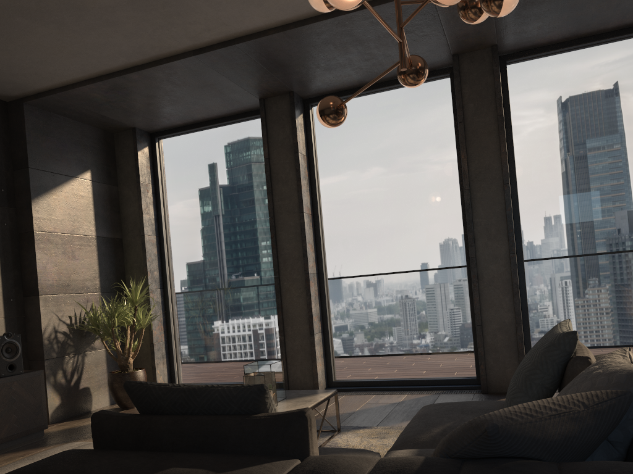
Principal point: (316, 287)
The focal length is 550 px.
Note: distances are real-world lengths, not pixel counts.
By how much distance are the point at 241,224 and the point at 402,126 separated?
6.50 ft

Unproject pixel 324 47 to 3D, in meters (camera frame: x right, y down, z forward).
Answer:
(0.06, -1.96, 4.46)

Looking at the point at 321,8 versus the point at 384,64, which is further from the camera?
the point at 384,64

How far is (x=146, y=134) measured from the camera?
6212mm

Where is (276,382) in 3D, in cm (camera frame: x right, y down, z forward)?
(-26, 62, 356)

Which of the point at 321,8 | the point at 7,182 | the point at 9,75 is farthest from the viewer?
the point at 7,182

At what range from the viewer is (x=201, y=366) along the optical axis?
617cm

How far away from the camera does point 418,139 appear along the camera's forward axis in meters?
5.24

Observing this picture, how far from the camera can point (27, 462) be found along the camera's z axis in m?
2.45

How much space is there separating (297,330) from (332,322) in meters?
0.40

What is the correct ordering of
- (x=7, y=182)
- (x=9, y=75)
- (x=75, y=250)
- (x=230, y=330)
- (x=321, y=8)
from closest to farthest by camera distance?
(x=321, y=8)
(x=9, y=75)
(x=7, y=182)
(x=75, y=250)
(x=230, y=330)

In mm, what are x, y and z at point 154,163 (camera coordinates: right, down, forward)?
(-1867, -1426, 6282)

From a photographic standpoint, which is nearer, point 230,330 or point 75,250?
point 75,250

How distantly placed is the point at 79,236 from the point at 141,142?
4.31ft

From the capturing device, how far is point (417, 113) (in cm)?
524

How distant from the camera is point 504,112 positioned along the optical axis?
492 centimetres

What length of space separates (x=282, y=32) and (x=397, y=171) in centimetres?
177

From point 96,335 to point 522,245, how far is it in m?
4.13

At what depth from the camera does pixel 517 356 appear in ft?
15.5

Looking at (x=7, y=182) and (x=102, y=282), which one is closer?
(x=7, y=182)

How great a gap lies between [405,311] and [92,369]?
10.6 feet

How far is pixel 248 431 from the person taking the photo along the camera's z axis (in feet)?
5.07

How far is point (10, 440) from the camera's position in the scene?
4326 mm
